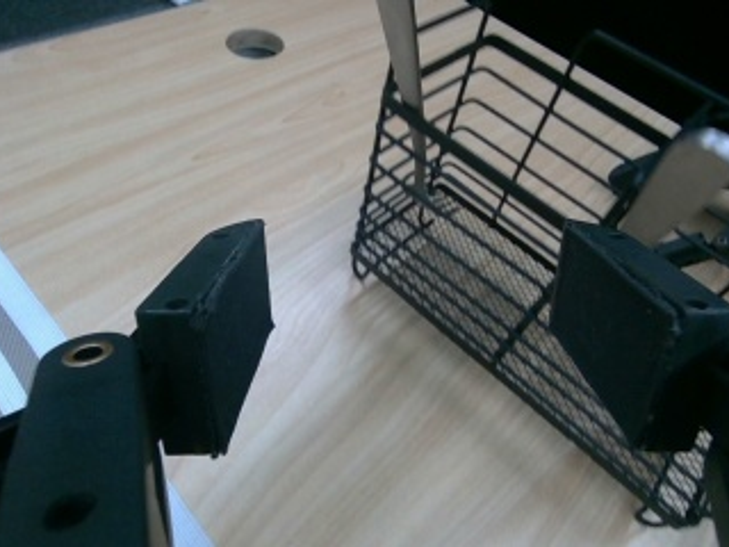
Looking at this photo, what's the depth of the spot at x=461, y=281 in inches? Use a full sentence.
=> The picture puts the spot at x=461, y=281 at a depth of 12.3 in.
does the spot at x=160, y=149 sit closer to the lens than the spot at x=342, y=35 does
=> Yes
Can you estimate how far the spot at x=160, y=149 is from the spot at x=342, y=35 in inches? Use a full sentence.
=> The distance of the spot at x=342, y=35 from the spot at x=160, y=149 is about 8.6 in.
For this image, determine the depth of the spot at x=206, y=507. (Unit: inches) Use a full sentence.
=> From the lens, the spot at x=206, y=507 is about 8.5 in away.
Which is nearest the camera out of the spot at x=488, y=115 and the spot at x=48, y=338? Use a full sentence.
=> In the comparison between the spot at x=488, y=115 and the spot at x=48, y=338, the closer to the camera is the spot at x=48, y=338.
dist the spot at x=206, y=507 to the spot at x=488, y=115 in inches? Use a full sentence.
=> A straight line from the spot at x=206, y=507 to the spot at x=488, y=115 would be 13.9 in long.
